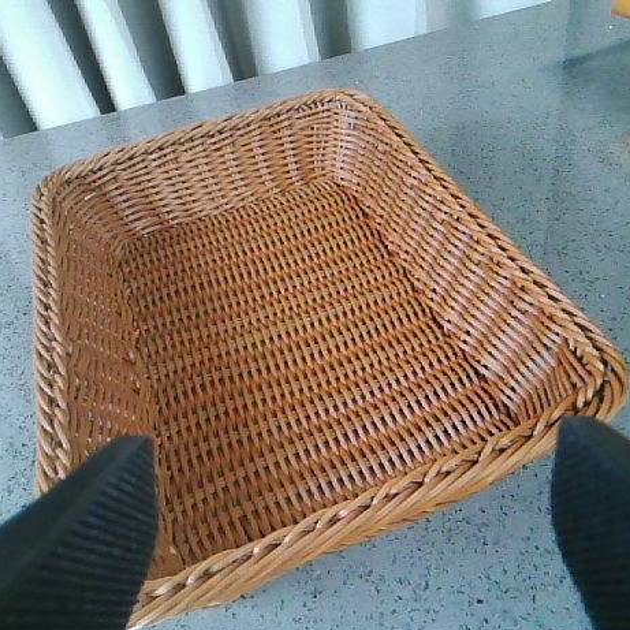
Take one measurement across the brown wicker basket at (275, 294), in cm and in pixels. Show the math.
True span ≈ 23.9 cm
Edges: (39, 429), (499, 230)
Apparent span = √((499 − 39)² + (429 − 230)²) = 501 px
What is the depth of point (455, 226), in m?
0.380
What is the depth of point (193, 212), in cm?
48.8
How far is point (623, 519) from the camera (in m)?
0.086
